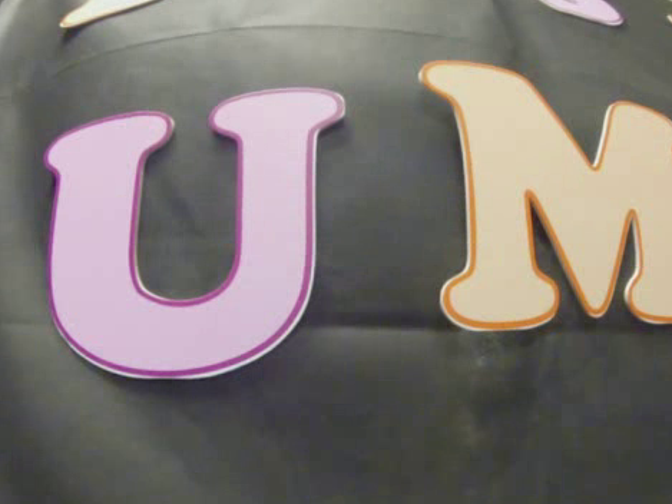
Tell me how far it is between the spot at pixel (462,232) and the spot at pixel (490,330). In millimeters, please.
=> Around 80 mm.
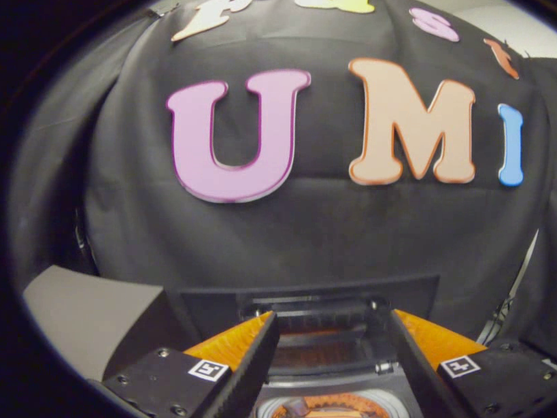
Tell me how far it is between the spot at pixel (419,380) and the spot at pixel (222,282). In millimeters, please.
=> Around 471 mm.
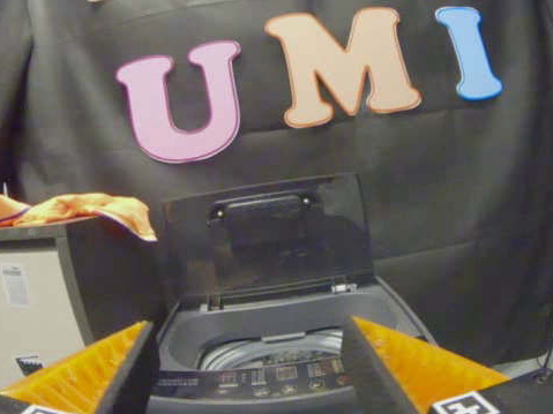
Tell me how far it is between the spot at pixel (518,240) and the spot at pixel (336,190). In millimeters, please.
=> Around 719 mm.
